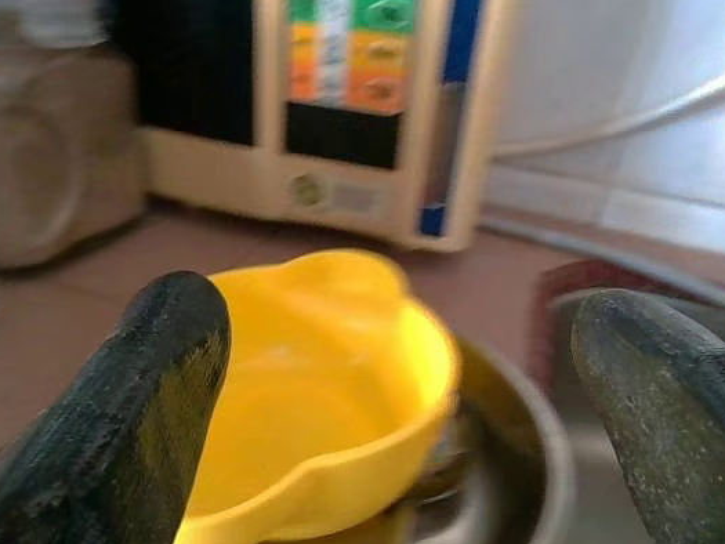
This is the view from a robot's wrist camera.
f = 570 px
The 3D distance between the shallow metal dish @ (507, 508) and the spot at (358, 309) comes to 3.7 inches.
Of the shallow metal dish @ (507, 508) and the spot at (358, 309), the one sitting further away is the spot at (358, 309).
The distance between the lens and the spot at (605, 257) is 15.9 inches.
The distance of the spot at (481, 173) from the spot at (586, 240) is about 6.2 inches.
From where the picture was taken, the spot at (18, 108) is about 10.6 inches away.
